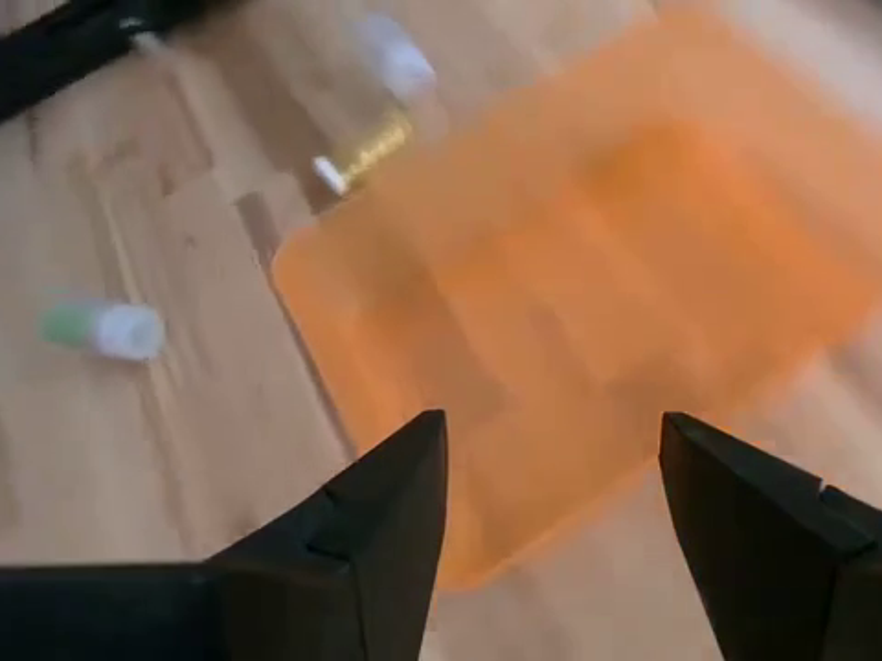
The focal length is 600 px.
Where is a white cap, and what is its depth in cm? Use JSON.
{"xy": [125, 324], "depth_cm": 34.4}
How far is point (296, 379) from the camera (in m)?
0.33
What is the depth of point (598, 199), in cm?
33.4
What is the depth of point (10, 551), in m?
0.33
